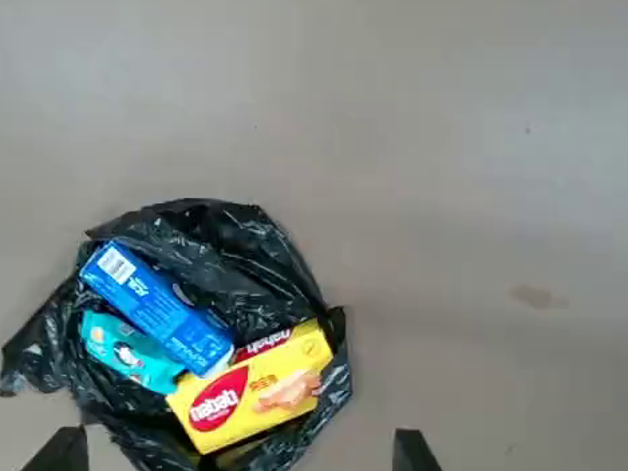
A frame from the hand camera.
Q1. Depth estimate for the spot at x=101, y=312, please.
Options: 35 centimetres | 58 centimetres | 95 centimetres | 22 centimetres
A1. 58 centimetres

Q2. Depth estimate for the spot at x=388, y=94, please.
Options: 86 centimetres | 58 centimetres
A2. 58 centimetres

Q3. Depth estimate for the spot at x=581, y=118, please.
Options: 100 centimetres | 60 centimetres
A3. 60 centimetres

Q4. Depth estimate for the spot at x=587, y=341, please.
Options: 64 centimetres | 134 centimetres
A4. 64 centimetres

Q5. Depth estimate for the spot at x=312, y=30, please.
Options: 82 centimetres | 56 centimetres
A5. 56 centimetres

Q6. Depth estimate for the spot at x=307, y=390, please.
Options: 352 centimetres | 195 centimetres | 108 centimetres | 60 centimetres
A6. 60 centimetres

